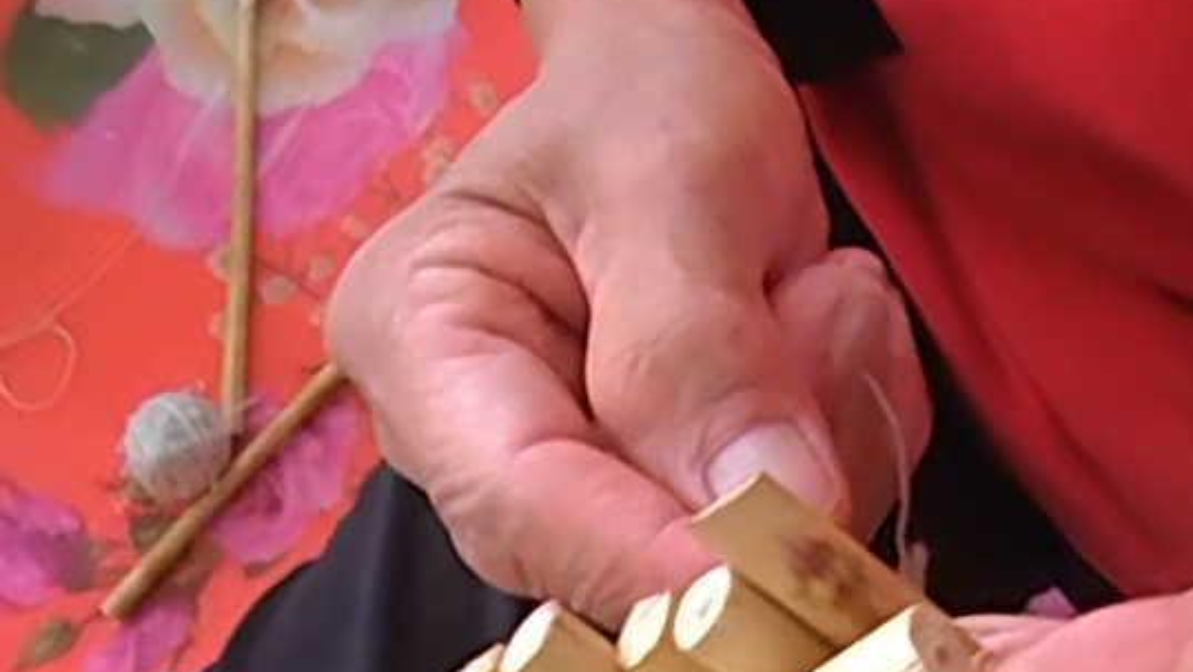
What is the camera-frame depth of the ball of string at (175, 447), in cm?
68.0
